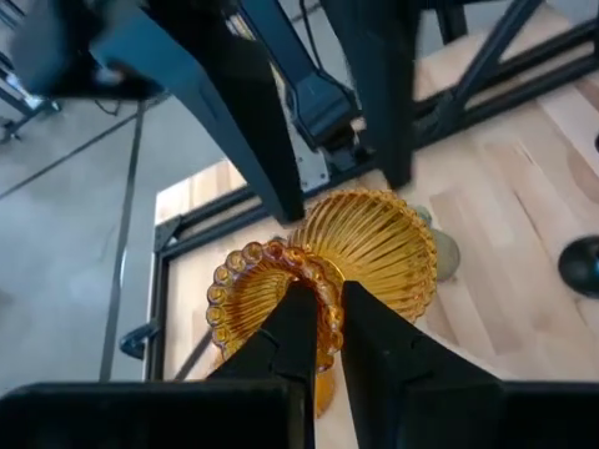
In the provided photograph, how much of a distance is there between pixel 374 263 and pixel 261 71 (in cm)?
7.8

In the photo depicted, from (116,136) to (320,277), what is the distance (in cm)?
340.5

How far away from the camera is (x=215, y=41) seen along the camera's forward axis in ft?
0.417

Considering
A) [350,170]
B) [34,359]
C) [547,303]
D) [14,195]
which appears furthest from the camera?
[14,195]

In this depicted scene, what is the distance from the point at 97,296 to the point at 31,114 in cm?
266.3

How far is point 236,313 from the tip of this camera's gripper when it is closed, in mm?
25

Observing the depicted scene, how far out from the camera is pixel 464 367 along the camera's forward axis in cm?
6.3

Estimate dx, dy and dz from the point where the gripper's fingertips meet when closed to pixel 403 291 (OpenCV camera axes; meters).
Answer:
(0.030, 0.004, 0.036)

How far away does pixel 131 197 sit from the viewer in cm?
260.3

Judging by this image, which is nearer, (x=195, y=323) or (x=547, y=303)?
(x=547, y=303)

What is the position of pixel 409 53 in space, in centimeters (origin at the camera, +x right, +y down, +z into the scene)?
(2.7, -4.3, 10.1)

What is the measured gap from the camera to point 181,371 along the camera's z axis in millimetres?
592

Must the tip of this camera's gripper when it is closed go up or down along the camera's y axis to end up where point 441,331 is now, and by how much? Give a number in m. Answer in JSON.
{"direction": "down", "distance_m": 0.102}

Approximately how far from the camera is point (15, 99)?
375.0cm

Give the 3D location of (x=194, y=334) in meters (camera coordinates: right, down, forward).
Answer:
(-0.163, 0.170, 0.617)

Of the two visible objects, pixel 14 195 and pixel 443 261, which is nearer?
pixel 443 261

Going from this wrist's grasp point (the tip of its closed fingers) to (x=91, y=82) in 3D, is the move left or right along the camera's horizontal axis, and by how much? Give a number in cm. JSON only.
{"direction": "left", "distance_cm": 8.6}

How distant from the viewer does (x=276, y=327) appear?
0.077 m

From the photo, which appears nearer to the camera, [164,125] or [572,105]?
[572,105]

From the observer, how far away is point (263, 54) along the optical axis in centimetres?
14.9

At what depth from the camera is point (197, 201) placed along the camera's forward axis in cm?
77.7

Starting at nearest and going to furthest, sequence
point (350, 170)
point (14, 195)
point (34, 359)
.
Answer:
point (350, 170) < point (34, 359) < point (14, 195)

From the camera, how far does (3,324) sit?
100.13 inches

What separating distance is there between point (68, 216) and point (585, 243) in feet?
10.260

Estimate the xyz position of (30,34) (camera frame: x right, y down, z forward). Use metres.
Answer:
(-0.091, -0.064, 0.134)

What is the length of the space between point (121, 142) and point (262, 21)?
2.934 meters

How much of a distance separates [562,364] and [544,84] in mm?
372
